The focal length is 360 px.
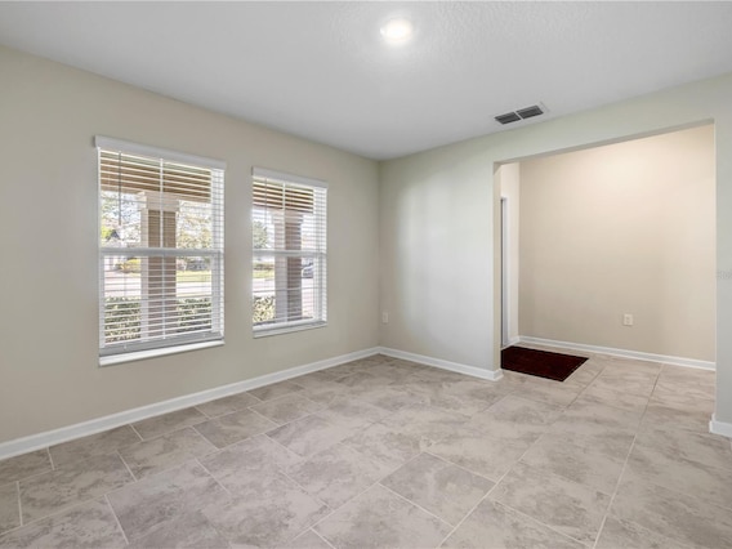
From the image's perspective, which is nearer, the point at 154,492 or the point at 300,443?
the point at 154,492

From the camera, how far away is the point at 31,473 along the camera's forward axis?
1.99 metres

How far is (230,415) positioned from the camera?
2.82 meters

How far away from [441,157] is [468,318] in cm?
186

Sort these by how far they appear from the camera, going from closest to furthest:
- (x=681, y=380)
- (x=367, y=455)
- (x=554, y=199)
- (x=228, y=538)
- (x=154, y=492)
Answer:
(x=228, y=538)
(x=154, y=492)
(x=367, y=455)
(x=681, y=380)
(x=554, y=199)

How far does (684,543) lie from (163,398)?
324 centimetres

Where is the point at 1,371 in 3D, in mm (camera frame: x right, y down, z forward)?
(-2255, 602, 2135)

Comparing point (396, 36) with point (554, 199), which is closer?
point (396, 36)

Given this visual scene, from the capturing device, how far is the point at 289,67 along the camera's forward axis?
96.0 inches

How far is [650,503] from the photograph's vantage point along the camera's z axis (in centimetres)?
190

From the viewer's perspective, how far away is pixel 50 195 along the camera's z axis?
2294 millimetres

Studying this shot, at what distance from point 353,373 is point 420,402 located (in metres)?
1.02

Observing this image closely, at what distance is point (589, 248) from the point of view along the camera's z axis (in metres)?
5.01

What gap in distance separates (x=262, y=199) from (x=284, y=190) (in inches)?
11.6

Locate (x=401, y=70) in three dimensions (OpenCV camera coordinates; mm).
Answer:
(237, -1404, 2505)

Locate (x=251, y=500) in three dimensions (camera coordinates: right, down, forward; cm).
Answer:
(-59, 116, 183)

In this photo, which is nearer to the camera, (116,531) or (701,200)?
(116,531)

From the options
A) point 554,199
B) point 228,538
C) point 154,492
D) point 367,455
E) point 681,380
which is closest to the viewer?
point 228,538

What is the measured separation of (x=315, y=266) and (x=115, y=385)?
2.18 metres

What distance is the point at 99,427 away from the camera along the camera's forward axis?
8.18 feet

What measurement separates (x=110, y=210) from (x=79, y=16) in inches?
47.5

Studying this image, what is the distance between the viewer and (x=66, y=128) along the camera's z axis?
2.35m

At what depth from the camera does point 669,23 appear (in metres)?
2.07
